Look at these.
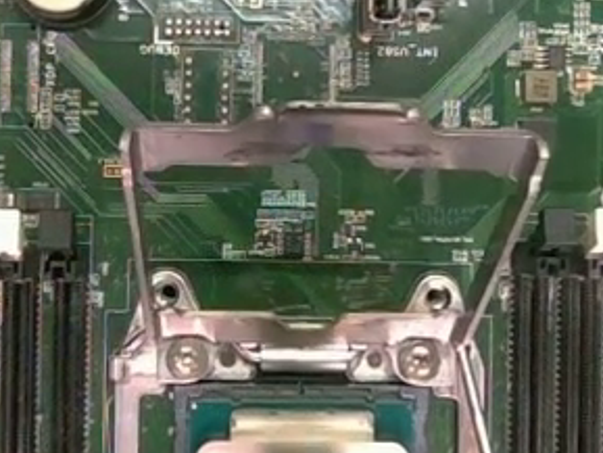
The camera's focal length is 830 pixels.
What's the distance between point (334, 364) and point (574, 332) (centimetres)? Approx. 5 centimetres.
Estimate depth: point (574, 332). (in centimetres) Approx. 18 centimetres.
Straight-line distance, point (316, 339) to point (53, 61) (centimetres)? Approx. 8 centimetres.
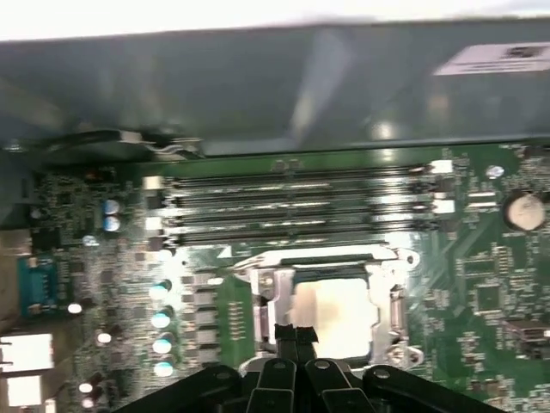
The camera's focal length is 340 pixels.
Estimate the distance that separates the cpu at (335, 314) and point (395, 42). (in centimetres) Approx. 15 centimetres.
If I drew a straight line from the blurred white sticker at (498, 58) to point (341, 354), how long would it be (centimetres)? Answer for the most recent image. Approx. 16 centimetres.
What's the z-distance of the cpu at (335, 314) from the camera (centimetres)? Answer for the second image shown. Approx. 18 centimetres.
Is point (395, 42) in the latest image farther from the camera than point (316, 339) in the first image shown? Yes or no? No.
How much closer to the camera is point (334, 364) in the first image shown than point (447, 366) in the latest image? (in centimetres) 3 centimetres.
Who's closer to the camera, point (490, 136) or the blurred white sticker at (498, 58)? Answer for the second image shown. The blurred white sticker at (498, 58).
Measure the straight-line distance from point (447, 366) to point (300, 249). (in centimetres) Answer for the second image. Approx. 11 centimetres.
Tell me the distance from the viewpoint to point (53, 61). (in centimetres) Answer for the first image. Approx. 17 centimetres.
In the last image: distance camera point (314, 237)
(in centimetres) Approx. 19 centimetres.
